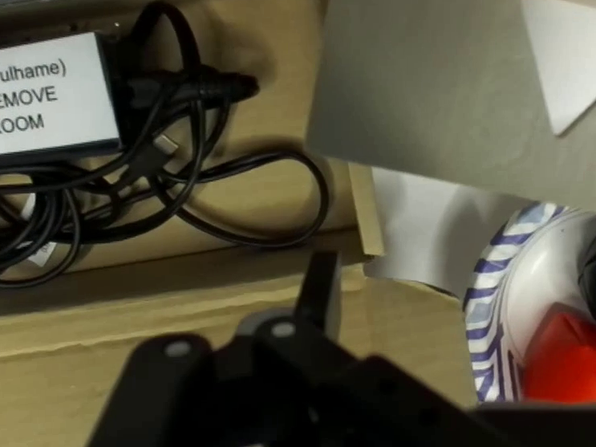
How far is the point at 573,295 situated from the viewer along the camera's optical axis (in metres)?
0.279

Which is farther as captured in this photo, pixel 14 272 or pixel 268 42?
pixel 14 272

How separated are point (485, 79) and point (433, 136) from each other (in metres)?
0.019

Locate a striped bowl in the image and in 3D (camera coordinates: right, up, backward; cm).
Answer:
(496, 314), at (9.2, -4.3, -26.6)

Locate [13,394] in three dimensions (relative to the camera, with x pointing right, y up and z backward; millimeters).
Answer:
(-116, -71, -267)

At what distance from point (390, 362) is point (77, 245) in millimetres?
223

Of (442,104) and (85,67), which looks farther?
(85,67)

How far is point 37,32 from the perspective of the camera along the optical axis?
27.4 centimetres

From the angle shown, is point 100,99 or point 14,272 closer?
point 100,99

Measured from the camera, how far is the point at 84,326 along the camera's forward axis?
266 mm

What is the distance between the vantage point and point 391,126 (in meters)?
0.148

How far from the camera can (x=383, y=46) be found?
0.467 feet

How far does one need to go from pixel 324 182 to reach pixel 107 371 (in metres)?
0.121

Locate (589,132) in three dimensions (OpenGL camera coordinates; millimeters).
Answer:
(73, 23, -139)

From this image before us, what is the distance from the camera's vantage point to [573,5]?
0.789ft

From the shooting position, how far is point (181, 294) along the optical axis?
0.848 feet

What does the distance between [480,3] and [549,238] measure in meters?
0.168

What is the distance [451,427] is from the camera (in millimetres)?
81
